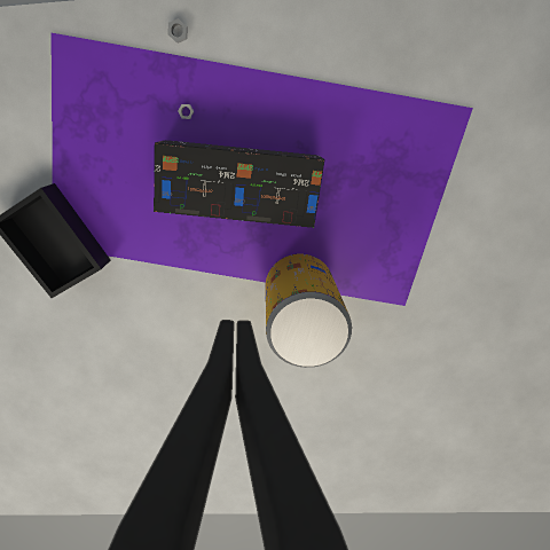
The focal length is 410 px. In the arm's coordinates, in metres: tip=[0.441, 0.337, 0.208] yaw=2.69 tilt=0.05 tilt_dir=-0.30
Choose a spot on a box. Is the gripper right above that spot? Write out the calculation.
Box: at (236, 183)
Spot straight below the gripper: (254, 186)
Offset right in the image: about -0.016 m
Offset up in the image: about 0.001 m
Image right, in the arm's axes = (cos(yaw), sin(yaw)) = (cos(2.69), sin(2.69)) = (-0.900, 0.436)
Image up, in the arm's axes = (-sin(yaw), cos(yaw)) = (-0.436, -0.900)
Move = offset right * image right + offset up * image up = -0.016 * (-0.900, 0.436) + 0.001 * (-0.436, -0.900) = (0.014, -0.008) m
Goal = tip + move = (0.441, 0.337) + (0.014, -0.008) = (0.455, 0.329) m
Distance to move = sqrt(0.014^2 + (-0.008)^2) = 0.016 m
Lined up (within 0.02 m)? 0.016 < 0.02, so yes
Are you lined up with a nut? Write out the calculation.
Nut: at (181, 114)
Spot straight below the gripper: (254, 186)
Offset right in the image: about -0.072 m
Offset up in the image: about 0.059 m
Image right, in the arm's axes = (cos(yaw), sin(yaw)) = (cos(2.69), sin(2.69)) = (-0.900, 0.436)
Image up, in the arm's axes = (-sin(yaw), cos(yaw)) = (-0.436, -0.900)
Move = offset right * image right + offset up * image up = -0.072 * (-0.900, 0.436) + 0.059 * (-0.436, -0.900) = (0.039, -0.084) m
Goal = tip + move = (0.441, 0.337) + (0.039, -0.084) = (0.480, 0.253) m
Distance to move = sqrt(0.039^2 + (-0.084)^2) = 0.093 m
Lined up (within 0.02 m)? 0.093 >= 0.02, so no
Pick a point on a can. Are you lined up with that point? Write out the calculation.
Can: at (305, 312)
Spot straight below the gripper: (254, 186)
Offset right in the image: about 0.048 m
Offset up in the image: about -0.092 m
Image right, in the arm's axes = (cos(yaw), sin(yaw)) = (cos(2.69), sin(2.69)) = (-0.900, 0.436)
Image up, in the arm's axes = (-sin(yaw), cos(yaw)) = (-0.436, -0.900)
Move = offset right * image right + offset up * image up = 0.048 * (-0.900, 0.436) + (-0.092) * (-0.436, -0.900) = (-0.003, 0.104) m
Goal = tip + move = (0.441, 0.337) + (-0.003, 0.104) = (0.438, 0.441) m
Distance to move = sqrt((-0.003)^2 + 0.104^2) = 0.104 m
Lined up (within 0.02 m)? 0.104 >= 0.02, so no
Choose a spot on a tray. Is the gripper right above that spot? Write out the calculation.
Tray: at (50, 240)
Spot straight below the gripper: (254, 186)
Offset right in the image: about -0.218 m
Offset up in the image: about -0.073 m
Image right, in the arm's axes = (cos(yaw), sin(yaw)) = (cos(2.69), sin(2.69)) = (-0.900, 0.436)
Image up, in the arm's axes = (-sin(yaw), cos(yaw)) = (-0.436, -0.900)
Move = offset right * image right + offset up * image up = -0.218 * (-0.900, 0.436) + (-0.073) * (-0.436, -0.900) = (0.228, -0.029) m
Goal = tip + move = (0.441, 0.337) + (0.228, -0.029) = (0.669, 0.308) m
Distance to move = sqrt(0.228^2 + (-0.029)^2) = 0.230 m
Lined up (within 0.02 m)? 0.230 >= 0.02, so no
